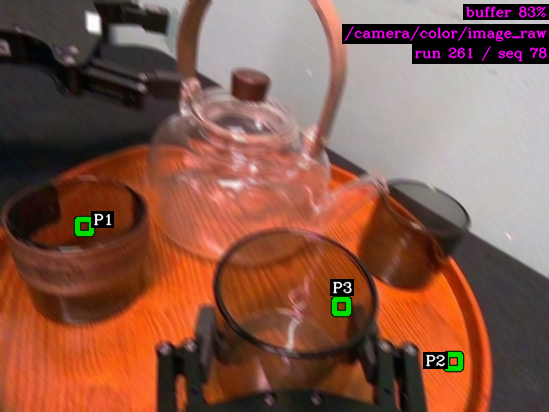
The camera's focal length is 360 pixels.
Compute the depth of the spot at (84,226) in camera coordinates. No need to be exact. Looking through the camera, the spot at (84,226) is about 225 mm away.
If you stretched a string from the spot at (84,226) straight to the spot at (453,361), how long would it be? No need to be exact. The spot at (453,361) lies at a distance from the spot at (84,226) of about 248 mm.
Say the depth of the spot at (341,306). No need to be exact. Looking through the camera, the spot at (341,306) is about 179 mm away.
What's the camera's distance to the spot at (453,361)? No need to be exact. Along the camera's viewing axis, the spot at (453,361) is 224 mm out.
